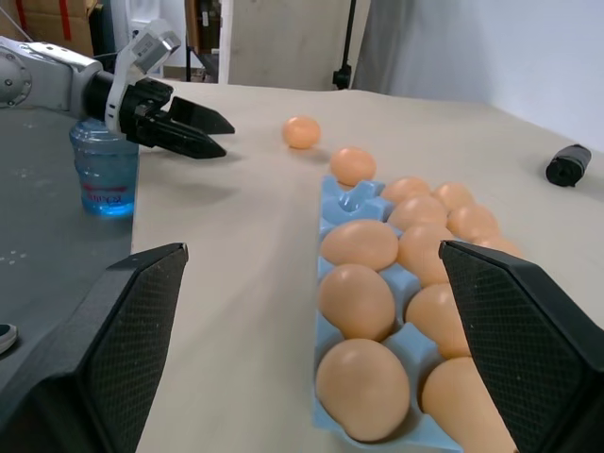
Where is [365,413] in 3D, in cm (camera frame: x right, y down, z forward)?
(2.8, 7.7, 15.0)

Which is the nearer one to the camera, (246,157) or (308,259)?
(308,259)

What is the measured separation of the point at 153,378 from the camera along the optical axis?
0.077 metres

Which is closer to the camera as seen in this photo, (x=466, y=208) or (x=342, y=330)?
(x=342, y=330)

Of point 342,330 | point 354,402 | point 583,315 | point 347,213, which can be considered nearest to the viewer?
point 583,315

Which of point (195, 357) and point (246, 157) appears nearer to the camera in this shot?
point (195, 357)

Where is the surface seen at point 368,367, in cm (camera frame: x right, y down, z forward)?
(3.0, 5.9, 15.4)

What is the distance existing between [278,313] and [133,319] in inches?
6.75

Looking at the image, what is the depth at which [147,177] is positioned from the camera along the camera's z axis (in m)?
0.356

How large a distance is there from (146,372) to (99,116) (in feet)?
1.175

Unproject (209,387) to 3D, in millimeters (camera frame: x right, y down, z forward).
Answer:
(-44, 81, 185)

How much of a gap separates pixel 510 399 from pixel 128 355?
0.240 ft

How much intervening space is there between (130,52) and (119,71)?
0.066 ft

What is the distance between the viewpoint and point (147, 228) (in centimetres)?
29.0

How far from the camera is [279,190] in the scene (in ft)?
1.221

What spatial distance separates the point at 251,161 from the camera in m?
0.419

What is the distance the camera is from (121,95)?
34.0 centimetres

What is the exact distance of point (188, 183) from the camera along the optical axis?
35.8 cm

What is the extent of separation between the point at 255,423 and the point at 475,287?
133mm

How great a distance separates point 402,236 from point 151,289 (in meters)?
0.197

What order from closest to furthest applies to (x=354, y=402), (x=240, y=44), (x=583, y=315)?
(x=583, y=315) < (x=354, y=402) < (x=240, y=44)

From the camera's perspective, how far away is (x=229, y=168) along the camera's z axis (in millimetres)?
398

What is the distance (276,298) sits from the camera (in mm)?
245
